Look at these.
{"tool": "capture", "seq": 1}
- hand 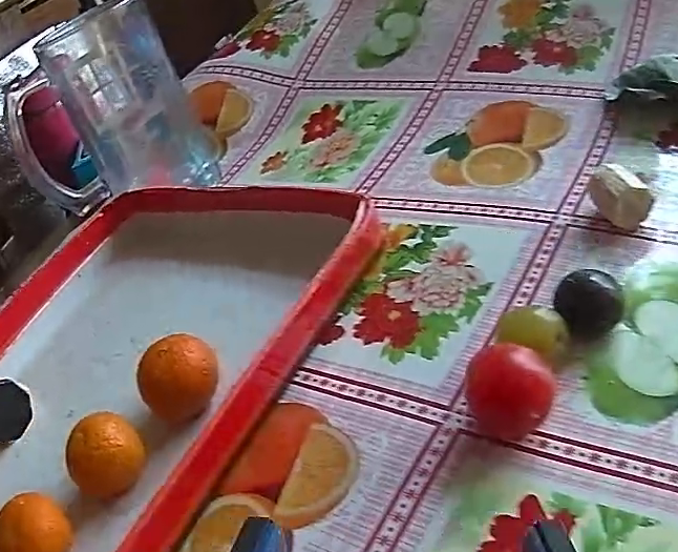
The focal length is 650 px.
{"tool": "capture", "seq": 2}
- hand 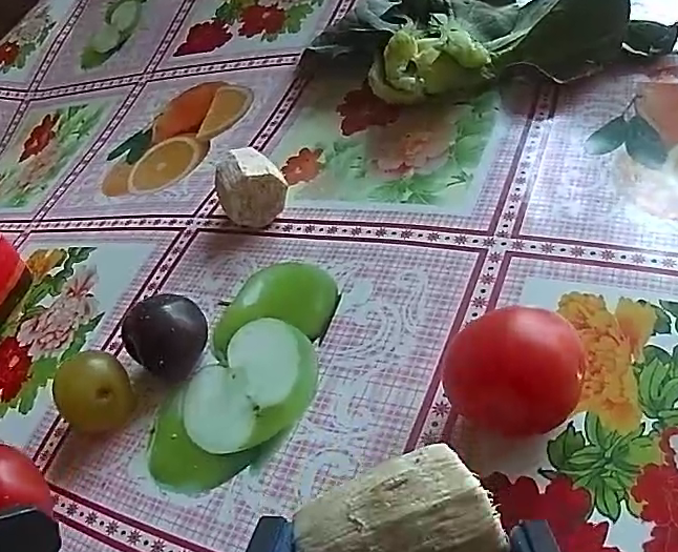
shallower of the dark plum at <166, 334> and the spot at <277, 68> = The dark plum at <166, 334>.
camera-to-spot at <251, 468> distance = 6.6 inches.
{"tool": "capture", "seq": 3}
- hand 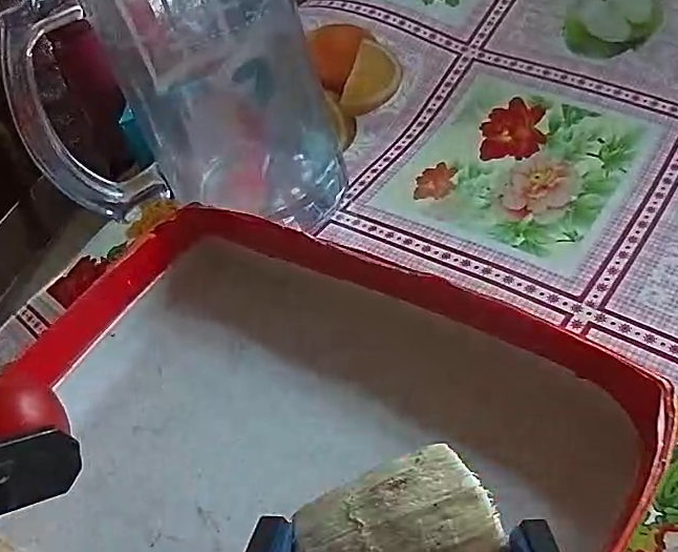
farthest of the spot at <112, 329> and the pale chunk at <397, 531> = The spot at <112, 329>.
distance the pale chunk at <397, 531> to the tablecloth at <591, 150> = 8.1 inches.
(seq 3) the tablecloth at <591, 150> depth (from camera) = 10.4 inches.
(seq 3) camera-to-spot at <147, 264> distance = 10.2 inches.
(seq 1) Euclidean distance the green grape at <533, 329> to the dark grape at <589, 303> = 1.1 inches.
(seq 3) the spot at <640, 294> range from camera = 8.2 inches.
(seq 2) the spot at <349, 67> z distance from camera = 12.2 inches.
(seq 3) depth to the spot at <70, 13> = 8.6 inches.
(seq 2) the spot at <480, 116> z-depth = 9.9 inches.
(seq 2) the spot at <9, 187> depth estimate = 14.6 inches.
